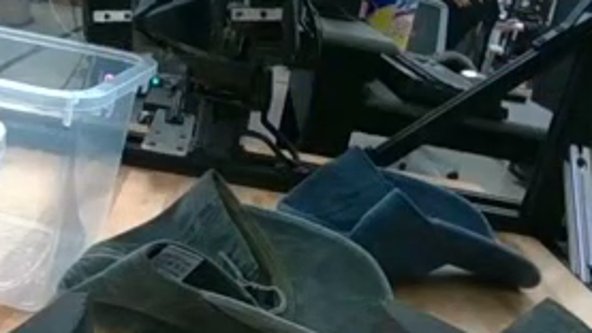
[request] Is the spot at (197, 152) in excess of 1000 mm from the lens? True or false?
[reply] False
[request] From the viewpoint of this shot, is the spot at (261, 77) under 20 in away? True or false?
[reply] False
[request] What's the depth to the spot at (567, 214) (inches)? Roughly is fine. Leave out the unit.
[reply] 27
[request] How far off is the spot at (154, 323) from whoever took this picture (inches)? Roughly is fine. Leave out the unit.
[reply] 14
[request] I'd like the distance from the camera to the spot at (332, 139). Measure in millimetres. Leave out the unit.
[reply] 916
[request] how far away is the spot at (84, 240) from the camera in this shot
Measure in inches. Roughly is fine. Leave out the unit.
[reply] 17
